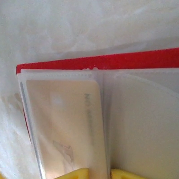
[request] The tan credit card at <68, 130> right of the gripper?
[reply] nope
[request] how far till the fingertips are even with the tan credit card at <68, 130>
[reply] 14 millimeters
